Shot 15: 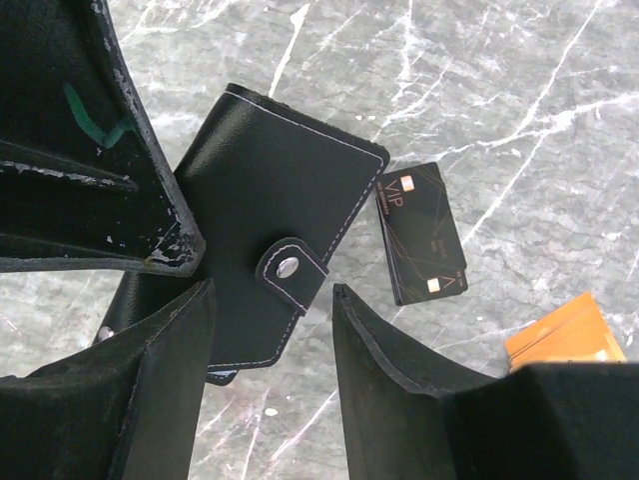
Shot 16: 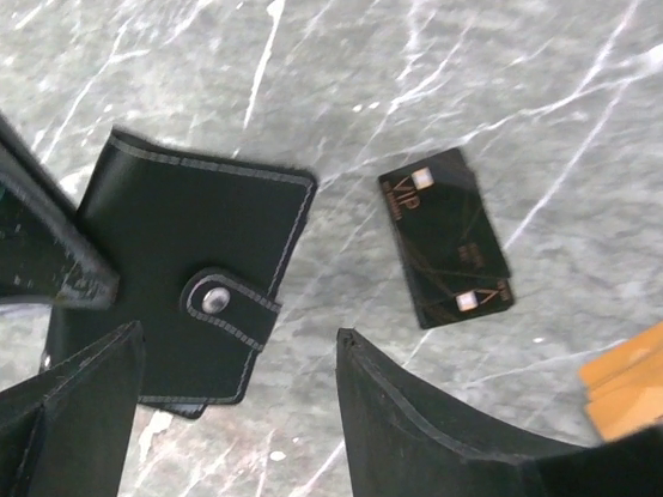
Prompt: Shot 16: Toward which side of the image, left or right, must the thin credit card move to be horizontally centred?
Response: left

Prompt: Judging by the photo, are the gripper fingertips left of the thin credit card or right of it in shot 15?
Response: left

